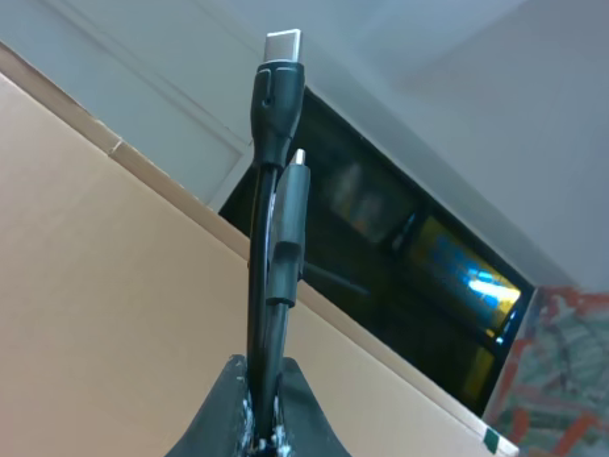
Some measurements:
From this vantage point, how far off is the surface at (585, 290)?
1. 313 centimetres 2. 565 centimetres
1. 313 centimetres
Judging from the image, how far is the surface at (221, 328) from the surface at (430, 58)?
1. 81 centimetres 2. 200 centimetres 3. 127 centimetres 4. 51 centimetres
2. 200 centimetres
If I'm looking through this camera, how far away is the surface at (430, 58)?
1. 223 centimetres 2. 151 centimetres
1. 223 centimetres
